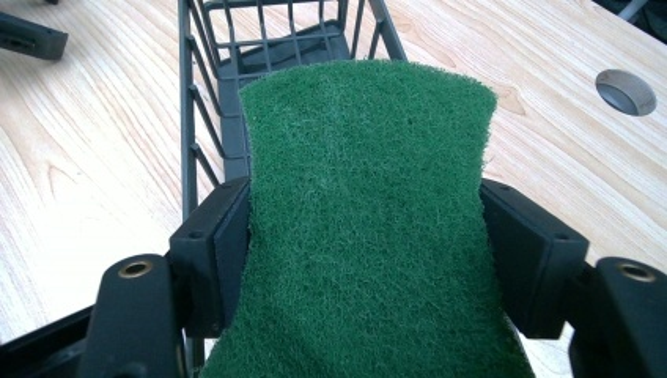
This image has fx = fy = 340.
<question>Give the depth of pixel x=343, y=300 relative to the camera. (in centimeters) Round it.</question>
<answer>around 8 cm</answer>
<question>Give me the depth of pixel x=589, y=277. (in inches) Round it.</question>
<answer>around 3 in</answer>
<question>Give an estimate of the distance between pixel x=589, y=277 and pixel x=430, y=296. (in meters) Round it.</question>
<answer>around 0.03 m</answer>
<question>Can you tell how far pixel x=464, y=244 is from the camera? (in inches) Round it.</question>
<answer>around 3 in</answer>
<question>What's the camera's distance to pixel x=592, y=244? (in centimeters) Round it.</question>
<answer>around 22 cm</answer>
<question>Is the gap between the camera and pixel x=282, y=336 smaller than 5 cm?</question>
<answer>no</answer>
